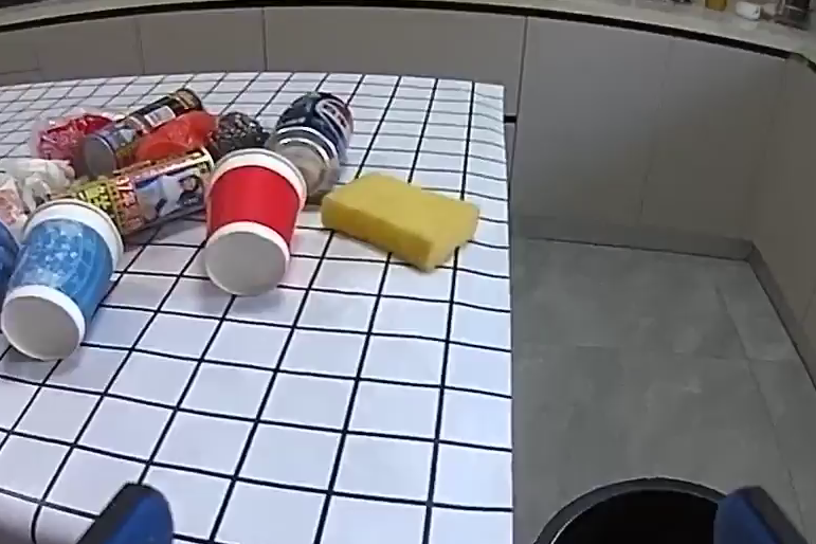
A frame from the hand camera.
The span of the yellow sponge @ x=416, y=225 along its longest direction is 10 cm.
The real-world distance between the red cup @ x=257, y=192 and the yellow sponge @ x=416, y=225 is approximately 11 cm.
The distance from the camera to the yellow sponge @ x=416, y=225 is 43 cm.
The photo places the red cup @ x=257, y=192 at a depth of 39 cm.
